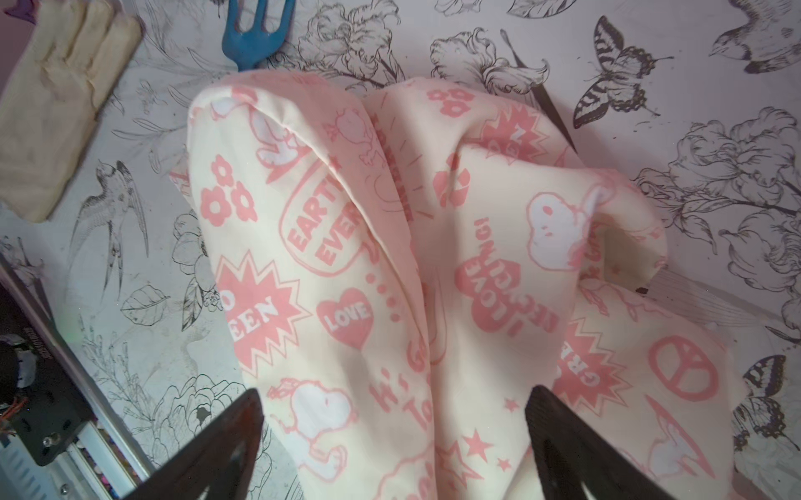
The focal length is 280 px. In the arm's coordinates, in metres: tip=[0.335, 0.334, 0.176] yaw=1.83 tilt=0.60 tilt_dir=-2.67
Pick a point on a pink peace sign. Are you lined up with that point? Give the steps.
Pink peace sign: pixel (682, 367)
Going straight down, the gripper lands at: (403, 380)
Error right in the image ≈ 0.149 m
Error up in the image ≈ -0.004 m
Image right, in the arm's axes = (cos(yaw), sin(yaw)) = (cos(1.83), sin(1.83)) = (-0.256, 0.967)
Image up, in the arm's axes = (-sin(yaw), cos(yaw)) = (-0.967, -0.256)
Move = error right * image right + error up * image up = 0.149 * (-0.256, 0.967) + (-0.004) * (-0.967, -0.256) = (-0.034, 0.145) m
Goal = tip + move = (0.335, 0.334) + (-0.034, 0.145) = (0.301, 0.479) m
Distance to move = sqrt((-0.034)^2 + 0.145^2) = 0.149 m
Lined up (within 0.02 m)? 0.149 >= 0.02, so no
